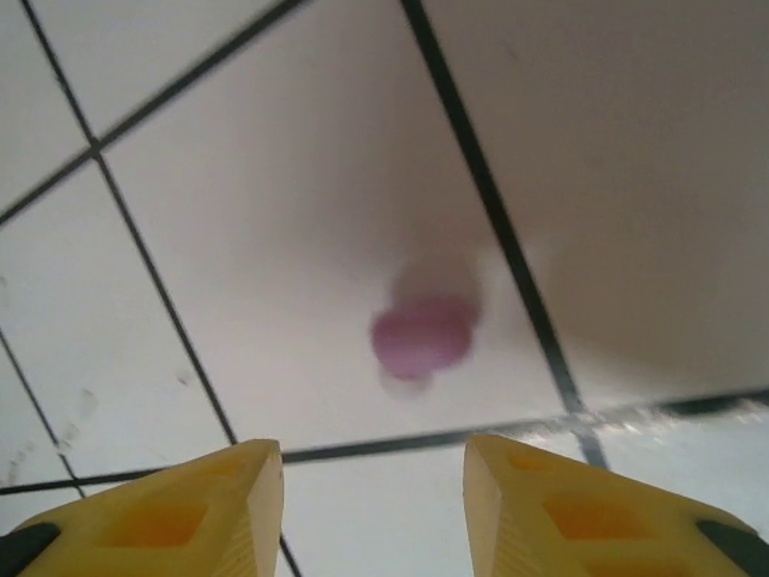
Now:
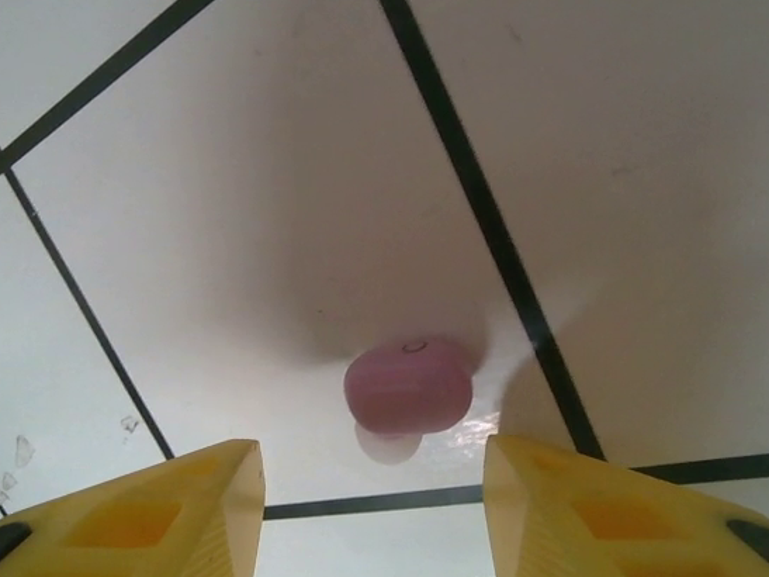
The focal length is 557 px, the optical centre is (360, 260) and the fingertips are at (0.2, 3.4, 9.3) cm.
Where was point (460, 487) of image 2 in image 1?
[464, 430]
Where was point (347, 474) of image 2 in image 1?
[369, 419]
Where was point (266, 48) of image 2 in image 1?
[317, 60]
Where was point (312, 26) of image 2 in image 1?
[355, 42]
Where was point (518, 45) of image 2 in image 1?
[514, 62]
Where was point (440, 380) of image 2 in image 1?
[447, 334]
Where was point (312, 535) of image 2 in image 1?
[337, 477]
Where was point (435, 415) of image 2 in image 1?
[443, 364]
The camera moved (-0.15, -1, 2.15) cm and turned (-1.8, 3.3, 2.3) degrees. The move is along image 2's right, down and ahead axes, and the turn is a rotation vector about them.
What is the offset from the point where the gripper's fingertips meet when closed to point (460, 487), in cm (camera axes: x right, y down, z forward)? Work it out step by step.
In image 1: (464, 430)
Lens distortion: small
Without the rotation = (464, 430) rotated by (1.8, -3.3, -2.3) degrees = (437, 406)
Disparity in y = 406 − 487 = -81 px
Pixels from centre = 406 − 260 = 146 px
Depth = (focal length × move down − pixels from centre × move ahead) / disparity = (557 × (-1) − 146 × 2.15) / (-81) = (-557 − 313.9) / (-81) = -870.9 / (-81) = 10.8 cm
Right of the camera = (x − centre x) × depth / focal length = (460 − 360) × 10.8 / 557 = 1.9 cm
Down from the camera = (y − centre y) × depth / focal length = (487 − 260) × 10.8 / 557 = 4.4 cm
From the fingertips = (right, down, depth) − fingertips = (1.9, 4.4, 10.8) − (0.2, 3.4, 9.3) = (1.7, 1.0, 1.5) cm
Would closing now pinch that exact spot? maybe
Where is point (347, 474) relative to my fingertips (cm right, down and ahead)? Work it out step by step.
In image 1: (369, 419)
Lens distortion: small
Without the rotation = (369, 419) rotated by (1.8, -3.3, -2.3) degrees = (343, 400)
Disparity in y = 400 − 474 = -74 px
Pixels from centre = 400 − 260 = 140 px
Depth = (focal length × move down − pixels from centre × move ahead) / disparity = (557 × (-1) − 140 × 2.15) / (-74) = (-557 − 301) / (-74) = -858 / (-74) = 11.6 cm
Right of the camera = (x − centre x) × depth / focal length = (347 − 360) × 11.6 / 557 = -0.3 cm
Down from the camera = (y − centre y) × depth / focal length = (474 − 260) × 11.6 / 557 = 4.5 cm
From the fingertips = (right, down, depth) − fingertips = (-0.3, 4.5, 11.6) − (0.2, 3.4, 9.3) = (-0.5, 1.1, 2.3) cm
Would closing now pinch that exact spot? no
